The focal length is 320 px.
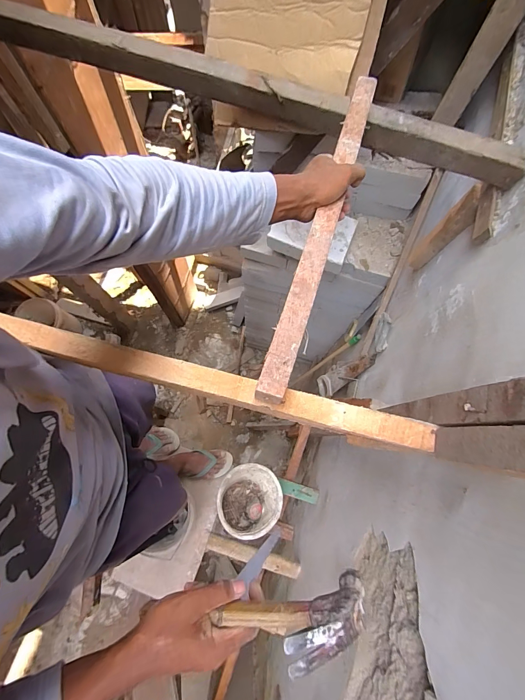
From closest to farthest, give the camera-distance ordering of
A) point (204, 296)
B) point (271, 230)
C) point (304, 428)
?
1. point (271, 230)
2. point (304, 428)
3. point (204, 296)

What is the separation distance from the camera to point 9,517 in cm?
23.5

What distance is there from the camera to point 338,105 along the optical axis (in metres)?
0.590

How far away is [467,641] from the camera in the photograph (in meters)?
0.400

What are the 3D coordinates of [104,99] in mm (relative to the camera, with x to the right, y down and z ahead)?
(-528, -838, 1066)

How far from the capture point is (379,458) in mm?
801

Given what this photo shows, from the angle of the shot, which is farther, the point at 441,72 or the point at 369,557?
the point at 441,72

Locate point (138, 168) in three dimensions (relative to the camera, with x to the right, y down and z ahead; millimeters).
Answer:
(-115, -168, 294)

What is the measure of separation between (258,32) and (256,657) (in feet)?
7.843

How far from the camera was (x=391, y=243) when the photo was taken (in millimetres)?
1219

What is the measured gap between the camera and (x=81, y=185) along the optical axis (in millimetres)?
245

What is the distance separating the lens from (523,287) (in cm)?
50.7

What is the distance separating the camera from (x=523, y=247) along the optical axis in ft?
1.749

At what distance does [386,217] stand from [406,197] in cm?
11.0

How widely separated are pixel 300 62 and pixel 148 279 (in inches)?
60.62

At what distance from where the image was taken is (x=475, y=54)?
747mm

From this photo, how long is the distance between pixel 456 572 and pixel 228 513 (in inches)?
35.73

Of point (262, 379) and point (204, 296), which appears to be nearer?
point (262, 379)

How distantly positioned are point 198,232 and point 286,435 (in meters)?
2.238

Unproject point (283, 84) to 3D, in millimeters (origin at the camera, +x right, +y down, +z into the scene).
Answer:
(41, -521, 623)

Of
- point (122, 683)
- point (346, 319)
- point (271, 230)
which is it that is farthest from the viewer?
point (346, 319)

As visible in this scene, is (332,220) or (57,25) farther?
(57,25)

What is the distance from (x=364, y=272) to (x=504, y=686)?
3.626ft
